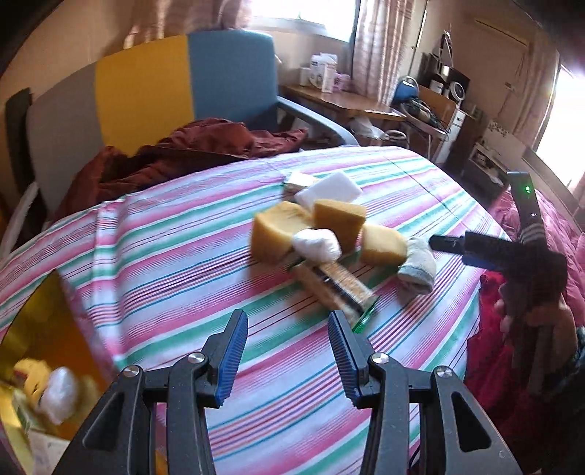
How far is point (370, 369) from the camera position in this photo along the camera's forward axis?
0.242 ft

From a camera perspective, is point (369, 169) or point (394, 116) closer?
point (369, 169)

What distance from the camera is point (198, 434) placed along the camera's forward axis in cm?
4.3

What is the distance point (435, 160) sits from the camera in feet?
5.603

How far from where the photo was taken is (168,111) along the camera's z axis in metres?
0.631

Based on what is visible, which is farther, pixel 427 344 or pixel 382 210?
pixel 382 210

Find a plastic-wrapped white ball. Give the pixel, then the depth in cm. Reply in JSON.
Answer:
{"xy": [316, 244], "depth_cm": 23.1}

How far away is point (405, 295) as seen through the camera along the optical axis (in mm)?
270

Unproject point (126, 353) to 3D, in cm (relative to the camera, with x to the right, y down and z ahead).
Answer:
(-17.8, 10.9, 18.5)

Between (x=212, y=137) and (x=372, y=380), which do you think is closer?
(x=372, y=380)

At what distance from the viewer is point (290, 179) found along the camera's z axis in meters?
0.375

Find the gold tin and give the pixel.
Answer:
(44,329)

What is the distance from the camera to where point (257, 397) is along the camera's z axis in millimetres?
178

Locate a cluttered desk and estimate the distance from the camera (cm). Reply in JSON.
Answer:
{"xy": [350, 102], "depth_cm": 89.7}

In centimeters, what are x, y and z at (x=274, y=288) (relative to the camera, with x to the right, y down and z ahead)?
(-1.5, 3.8, 26.0)

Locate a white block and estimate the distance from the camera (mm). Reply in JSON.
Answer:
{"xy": [329, 188], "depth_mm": 340}

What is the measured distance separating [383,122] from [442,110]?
994 mm

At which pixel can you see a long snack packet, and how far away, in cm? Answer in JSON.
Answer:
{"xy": [336, 287], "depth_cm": 24.6}

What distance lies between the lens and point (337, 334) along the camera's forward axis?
100mm

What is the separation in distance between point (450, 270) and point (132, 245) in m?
0.502

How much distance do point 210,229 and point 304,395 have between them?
244 millimetres

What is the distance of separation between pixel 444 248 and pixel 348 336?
0.176m

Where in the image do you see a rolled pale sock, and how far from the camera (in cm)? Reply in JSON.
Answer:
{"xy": [417, 268], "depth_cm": 25.0}
